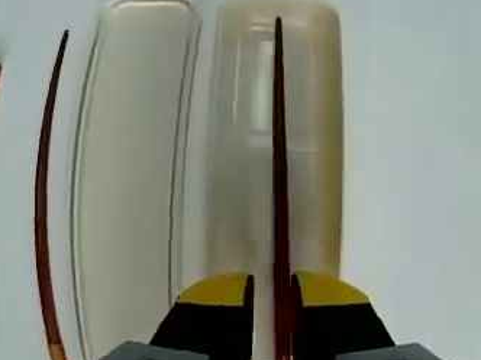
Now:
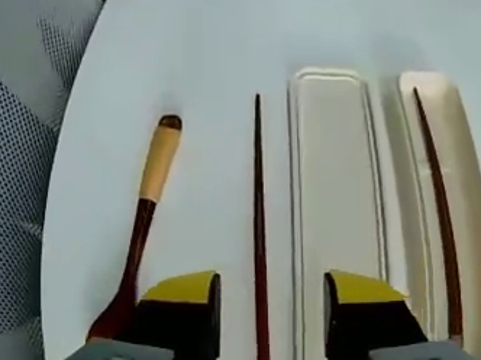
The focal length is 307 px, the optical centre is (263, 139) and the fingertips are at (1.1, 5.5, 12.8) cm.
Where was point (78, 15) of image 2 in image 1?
out of view
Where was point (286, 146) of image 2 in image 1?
[79, 93]
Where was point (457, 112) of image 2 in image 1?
[329, 54]
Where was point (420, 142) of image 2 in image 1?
[266, 95]
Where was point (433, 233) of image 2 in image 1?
[260, 218]
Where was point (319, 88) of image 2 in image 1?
[136, 19]
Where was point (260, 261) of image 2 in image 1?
[41, 225]
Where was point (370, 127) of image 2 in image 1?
[188, 70]
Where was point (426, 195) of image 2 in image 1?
[256, 170]
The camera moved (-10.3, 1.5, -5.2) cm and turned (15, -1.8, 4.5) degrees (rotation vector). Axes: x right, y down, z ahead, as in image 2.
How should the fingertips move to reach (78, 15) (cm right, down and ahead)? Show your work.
Match in image 1: out of view, so can't triangulate
Depth by eye ~ 22.0 cm
Right of the camera ~ -16.4 cm
Down from the camera ~ -11.0 cm
From the fingertips = (right, down, depth) - fingertips = (-16.4, -11.0, 22.0) - (1.1, 5.5, 12.8) = (-17.5, -16.5, 9.2) cm
Is that point where the fingertips would close? no
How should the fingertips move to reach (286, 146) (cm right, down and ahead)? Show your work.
Match in image 1: (79, 93)
Lens distortion: too large to triangulate
Depth by eye ~ 18.9 cm
Right of the camera = (x - centre x) * depth / focal length = (286 - 263) * 18.9 / 307 = 1.4 cm
Down from the camera = (y - centre y) * depth / focal length = (146 - 139) * 18.9 / 307 = 0.4 cm
From the fingertips = (right, down, depth) - fingertips = (1.4, 0.4, 18.9) - (1.1, 5.5, 12.8) = (0.3, -5.1, 6.1) cm
Is that point where the fingertips would close? no
